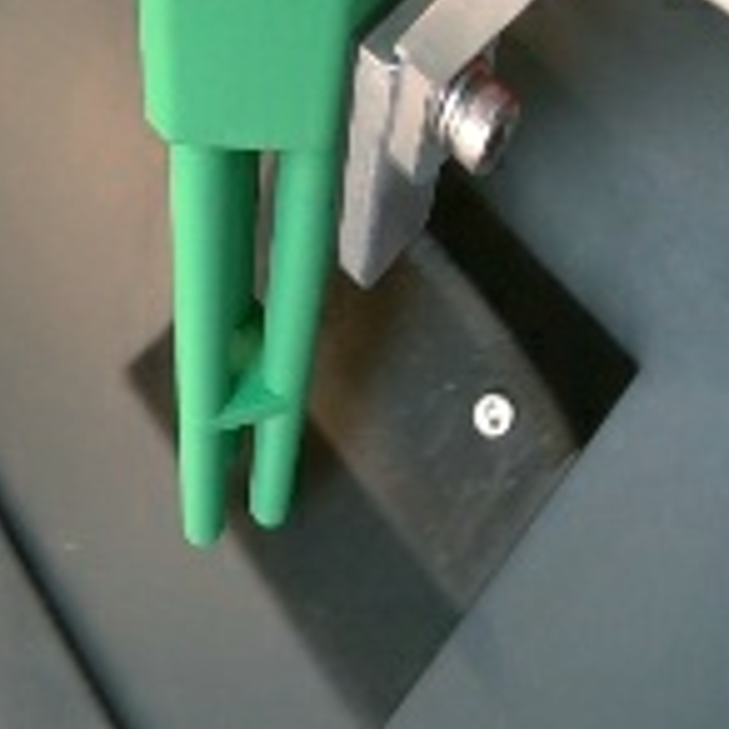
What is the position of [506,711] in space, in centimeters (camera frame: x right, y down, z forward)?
(4.3, 8.0, 25.5)

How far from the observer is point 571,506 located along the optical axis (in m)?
0.24

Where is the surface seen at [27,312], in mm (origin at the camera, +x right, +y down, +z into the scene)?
(-151, -17, 333)

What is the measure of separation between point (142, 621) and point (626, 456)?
0.20m

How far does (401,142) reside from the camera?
115 millimetres

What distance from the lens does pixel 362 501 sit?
25.8 centimetres

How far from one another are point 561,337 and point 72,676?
0.796 ft

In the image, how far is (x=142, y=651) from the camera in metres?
0.32

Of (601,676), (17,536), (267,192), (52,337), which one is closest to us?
(601,676)

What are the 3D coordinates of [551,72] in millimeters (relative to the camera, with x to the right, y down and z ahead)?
(52, -62, 224)

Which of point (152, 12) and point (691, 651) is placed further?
point (691, 651)

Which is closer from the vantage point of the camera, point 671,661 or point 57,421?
point 671,661

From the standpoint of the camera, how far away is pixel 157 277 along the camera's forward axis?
297mm

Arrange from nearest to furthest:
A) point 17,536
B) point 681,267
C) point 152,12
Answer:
point 152,12 → point 681,267 → point 17,536

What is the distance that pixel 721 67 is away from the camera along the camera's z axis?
207 mm

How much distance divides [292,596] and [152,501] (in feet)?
0.31

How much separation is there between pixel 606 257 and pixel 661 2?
2.03 inches

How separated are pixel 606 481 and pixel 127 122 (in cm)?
19.7

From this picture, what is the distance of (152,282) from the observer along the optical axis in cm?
29.8

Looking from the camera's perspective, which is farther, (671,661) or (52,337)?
(52,337)

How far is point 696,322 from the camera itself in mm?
217

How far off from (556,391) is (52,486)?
248mm

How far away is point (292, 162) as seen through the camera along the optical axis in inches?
5.16
